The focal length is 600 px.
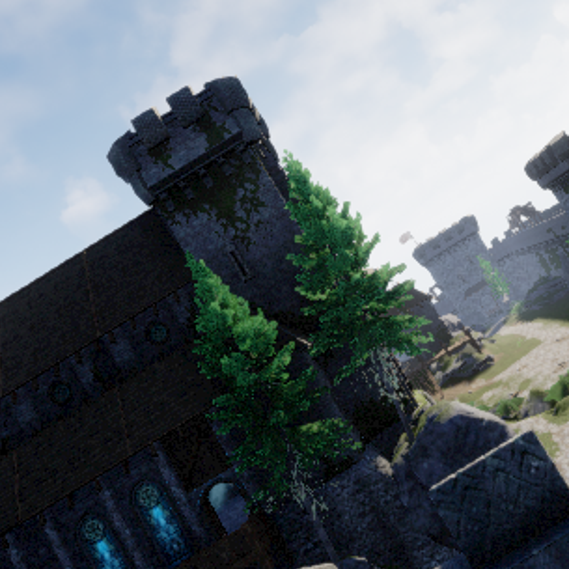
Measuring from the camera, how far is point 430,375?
63382 millimetres

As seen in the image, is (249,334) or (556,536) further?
(249,334)

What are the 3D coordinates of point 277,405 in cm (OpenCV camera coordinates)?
(-19, 485, 2493)

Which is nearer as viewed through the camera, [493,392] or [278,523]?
[278,523]

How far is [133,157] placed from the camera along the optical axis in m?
32.0

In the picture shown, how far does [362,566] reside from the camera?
24254 mm

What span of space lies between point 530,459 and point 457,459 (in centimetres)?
1928

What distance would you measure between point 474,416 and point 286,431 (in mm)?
8029

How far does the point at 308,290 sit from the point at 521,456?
1937 cm

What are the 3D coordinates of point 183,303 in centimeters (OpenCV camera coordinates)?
(-511, 86, 3198)

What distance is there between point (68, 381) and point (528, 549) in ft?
99.0

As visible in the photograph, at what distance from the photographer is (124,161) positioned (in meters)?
31.7

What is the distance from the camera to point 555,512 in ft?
21.2

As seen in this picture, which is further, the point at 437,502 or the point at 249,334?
the point at 249,334

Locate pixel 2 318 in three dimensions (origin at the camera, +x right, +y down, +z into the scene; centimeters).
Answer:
(-1600, 177, 3633)

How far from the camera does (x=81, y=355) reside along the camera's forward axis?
108ft

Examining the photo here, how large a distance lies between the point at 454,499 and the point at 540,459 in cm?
104

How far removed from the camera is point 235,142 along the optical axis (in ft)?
103

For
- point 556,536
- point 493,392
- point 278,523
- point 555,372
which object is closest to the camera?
point 556,536

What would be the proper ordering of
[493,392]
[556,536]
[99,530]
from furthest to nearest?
[493,392] > [99,530] > [556,536]

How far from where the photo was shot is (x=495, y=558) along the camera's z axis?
656cm

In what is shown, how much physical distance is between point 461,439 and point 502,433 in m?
2.43

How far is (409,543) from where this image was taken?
84.8 feet
